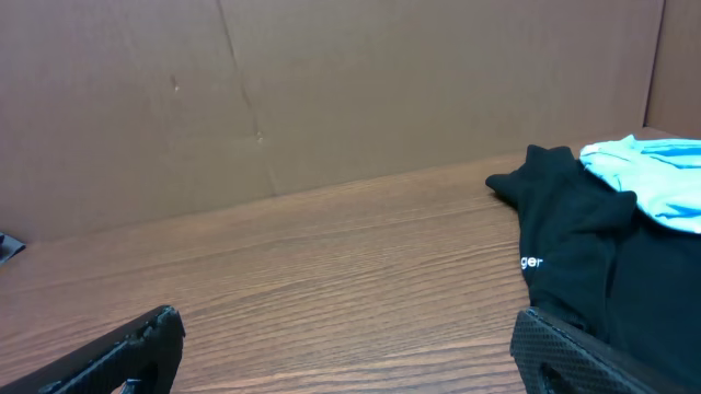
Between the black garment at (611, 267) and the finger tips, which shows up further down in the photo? the finger tips
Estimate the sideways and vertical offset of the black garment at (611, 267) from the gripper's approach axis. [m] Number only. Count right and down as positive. 0.24, 0.12
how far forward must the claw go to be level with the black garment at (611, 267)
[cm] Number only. 19
